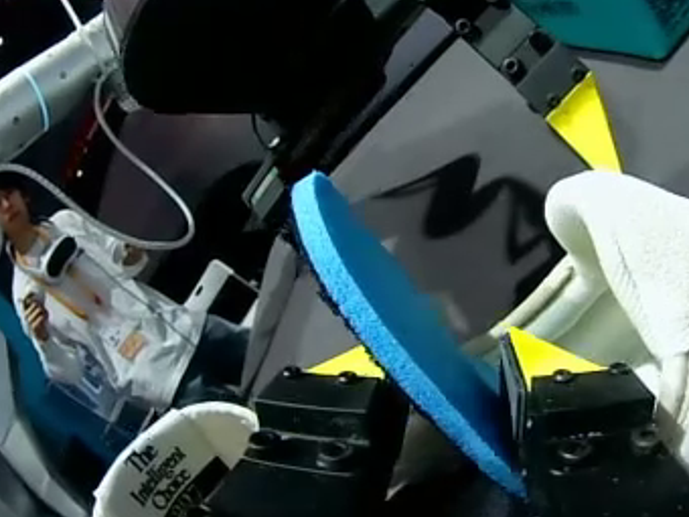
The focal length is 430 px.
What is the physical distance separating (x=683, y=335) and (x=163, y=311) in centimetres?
143.9

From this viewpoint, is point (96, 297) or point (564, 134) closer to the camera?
point (564, 134)

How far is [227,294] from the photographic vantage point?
234.4 cm

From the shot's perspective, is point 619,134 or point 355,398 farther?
point 619,134

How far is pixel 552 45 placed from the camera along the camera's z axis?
4.16 inches

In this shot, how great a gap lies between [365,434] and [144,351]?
1.42 metres

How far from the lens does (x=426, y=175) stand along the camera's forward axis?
494mm

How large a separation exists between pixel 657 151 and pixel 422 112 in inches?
19.21

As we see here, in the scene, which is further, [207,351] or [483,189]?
[207,351]

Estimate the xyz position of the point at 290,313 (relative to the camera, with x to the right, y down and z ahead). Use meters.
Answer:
(-0.078, 0.078, 0.608)

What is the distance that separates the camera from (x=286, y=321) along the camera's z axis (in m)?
0.60

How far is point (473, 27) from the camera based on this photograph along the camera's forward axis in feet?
0.38

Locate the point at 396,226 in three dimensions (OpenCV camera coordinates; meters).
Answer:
(0.058, -0.037, 0.481)

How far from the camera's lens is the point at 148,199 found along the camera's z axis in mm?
2567

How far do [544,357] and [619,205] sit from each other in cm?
4.1

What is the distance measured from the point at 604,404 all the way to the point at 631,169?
0.721 ft

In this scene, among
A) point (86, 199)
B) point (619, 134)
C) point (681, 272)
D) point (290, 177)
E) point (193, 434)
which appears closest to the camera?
point (681, 272)

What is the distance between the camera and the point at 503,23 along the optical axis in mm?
111

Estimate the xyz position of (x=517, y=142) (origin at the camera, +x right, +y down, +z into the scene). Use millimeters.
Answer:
(157, -105, 359)

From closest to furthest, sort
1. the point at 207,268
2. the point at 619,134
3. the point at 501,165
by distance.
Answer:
1. the point at 619,134
2. the point at 501,165
3. the point at 207,268

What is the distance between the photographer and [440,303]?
1.068 ft

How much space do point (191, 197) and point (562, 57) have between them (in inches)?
107.11

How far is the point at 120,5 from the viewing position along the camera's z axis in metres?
0.09
